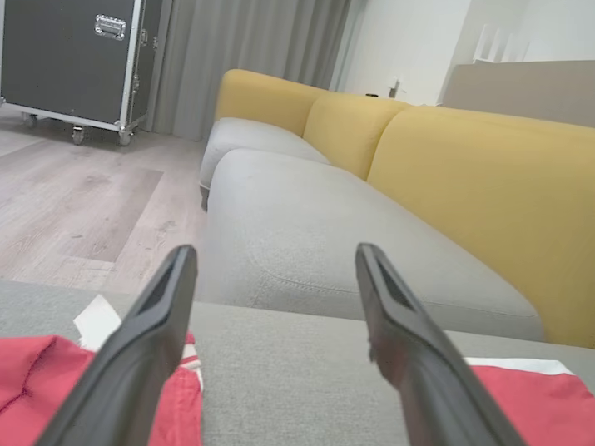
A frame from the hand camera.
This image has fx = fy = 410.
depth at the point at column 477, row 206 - 1022 millimetres
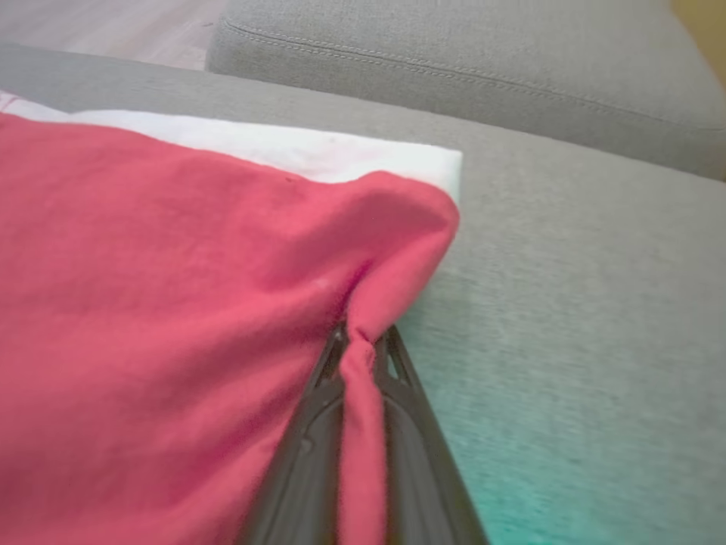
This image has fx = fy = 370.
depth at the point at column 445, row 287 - 133 millimetres
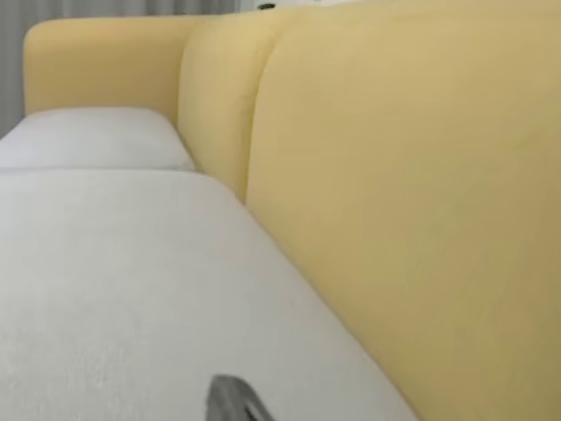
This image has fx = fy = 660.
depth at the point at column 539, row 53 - 600 millimetres
